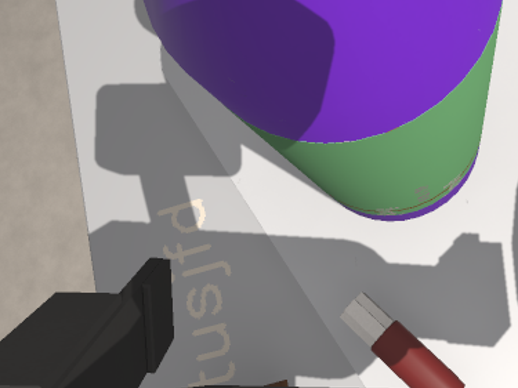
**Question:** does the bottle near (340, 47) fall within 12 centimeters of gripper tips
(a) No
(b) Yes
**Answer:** (b) Yes

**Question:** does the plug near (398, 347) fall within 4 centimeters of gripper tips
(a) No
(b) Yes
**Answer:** (a) No

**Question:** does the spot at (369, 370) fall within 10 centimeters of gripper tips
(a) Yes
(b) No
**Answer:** (a) Yes

